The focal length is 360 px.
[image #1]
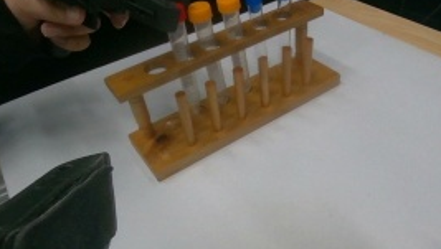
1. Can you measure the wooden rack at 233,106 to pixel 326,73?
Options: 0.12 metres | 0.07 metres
0.12 metres
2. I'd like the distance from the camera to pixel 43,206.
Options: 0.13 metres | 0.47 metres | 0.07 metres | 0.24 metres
0.07 metres
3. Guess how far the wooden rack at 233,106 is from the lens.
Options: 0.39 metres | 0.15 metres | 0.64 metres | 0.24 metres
0.39 metres
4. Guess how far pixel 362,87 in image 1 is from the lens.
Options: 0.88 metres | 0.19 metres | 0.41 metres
0.41 metres
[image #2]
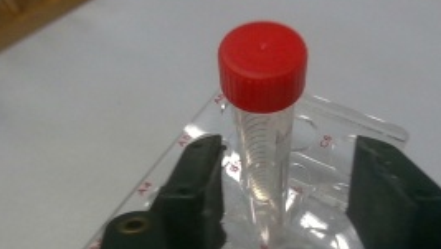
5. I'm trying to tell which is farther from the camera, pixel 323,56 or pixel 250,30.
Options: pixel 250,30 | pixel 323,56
pixel 323,56
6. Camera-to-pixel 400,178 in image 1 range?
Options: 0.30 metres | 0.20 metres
0.30 metres
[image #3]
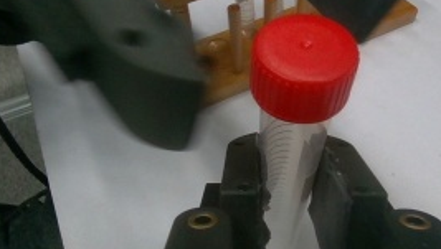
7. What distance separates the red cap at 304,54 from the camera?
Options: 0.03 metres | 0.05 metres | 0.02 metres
0.05 metres
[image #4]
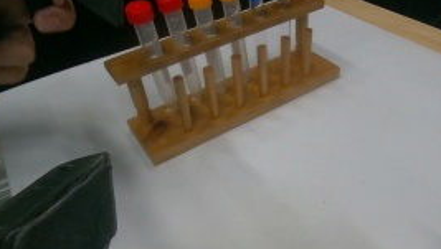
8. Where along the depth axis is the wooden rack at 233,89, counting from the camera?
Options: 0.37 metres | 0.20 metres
0.37 metres
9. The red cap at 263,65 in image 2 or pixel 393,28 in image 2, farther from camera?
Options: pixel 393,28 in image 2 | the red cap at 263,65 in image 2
pixel 393,28 in image 2
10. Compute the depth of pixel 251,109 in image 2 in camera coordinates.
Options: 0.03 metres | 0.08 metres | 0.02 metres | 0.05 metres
0.08 metres
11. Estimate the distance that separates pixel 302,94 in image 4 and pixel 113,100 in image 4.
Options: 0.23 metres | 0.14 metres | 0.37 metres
0.23 metres
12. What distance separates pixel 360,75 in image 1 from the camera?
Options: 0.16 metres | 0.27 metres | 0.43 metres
0.43 metres
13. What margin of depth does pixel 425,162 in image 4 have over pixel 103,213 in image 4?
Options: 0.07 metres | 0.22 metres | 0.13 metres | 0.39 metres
0.22 metres
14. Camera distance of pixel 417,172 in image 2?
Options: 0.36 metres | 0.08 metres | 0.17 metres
0.08 metres
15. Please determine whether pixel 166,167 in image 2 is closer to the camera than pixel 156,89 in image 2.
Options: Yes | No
Yes
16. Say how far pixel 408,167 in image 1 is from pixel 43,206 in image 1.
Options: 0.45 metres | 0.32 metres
0.32 metres
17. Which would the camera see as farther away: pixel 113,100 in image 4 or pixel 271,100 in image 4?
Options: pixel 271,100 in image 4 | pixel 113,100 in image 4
pixel 113,100 in image 4
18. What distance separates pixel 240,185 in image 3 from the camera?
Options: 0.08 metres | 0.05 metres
0.08 metres
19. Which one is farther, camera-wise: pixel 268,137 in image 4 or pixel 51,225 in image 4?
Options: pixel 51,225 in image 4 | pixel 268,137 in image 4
pixel 268,137 in image 4
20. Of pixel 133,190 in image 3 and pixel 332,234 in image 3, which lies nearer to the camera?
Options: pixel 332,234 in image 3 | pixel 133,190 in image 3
pixel 332,234 in image 3
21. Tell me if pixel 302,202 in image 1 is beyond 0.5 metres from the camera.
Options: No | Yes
No
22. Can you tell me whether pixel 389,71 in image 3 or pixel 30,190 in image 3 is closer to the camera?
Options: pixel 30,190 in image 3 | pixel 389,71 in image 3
pixel 389,71 in image 3
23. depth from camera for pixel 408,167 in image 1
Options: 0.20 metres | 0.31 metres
0.31 metres
